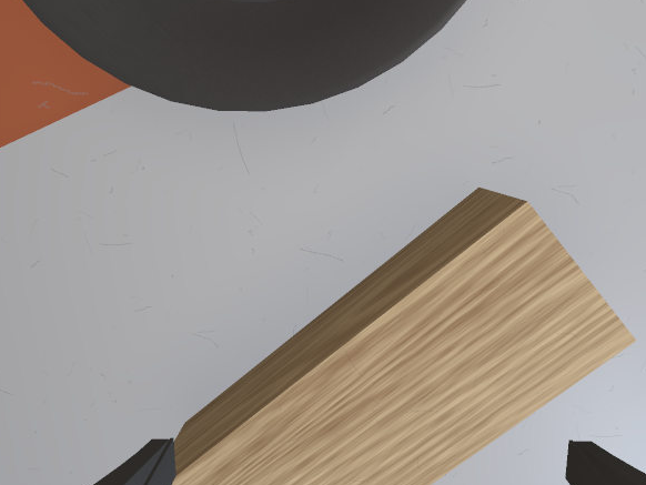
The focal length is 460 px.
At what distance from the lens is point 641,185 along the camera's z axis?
0.171m

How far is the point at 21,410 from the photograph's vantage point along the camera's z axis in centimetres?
20.0

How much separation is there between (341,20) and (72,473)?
0.710ft

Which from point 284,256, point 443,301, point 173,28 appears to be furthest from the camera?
point 284,256

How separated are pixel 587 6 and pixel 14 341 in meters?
0.255

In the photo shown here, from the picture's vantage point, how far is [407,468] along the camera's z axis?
14.6 centimetres

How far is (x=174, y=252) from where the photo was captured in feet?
0.602

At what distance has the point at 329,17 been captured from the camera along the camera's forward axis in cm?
15.5

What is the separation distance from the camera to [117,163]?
17.7cm

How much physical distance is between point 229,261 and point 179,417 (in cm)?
7.3

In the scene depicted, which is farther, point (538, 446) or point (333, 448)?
point (538, 446)

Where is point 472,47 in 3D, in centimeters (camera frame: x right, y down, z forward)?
(5.3, -7.0, 16.3)

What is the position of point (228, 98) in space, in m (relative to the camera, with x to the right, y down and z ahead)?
(-0.031, -0.046, 0.148)

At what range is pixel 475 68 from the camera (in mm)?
165

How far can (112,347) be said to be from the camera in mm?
193

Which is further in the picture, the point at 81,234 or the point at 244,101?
the point at 81,234

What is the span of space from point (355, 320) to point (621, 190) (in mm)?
113
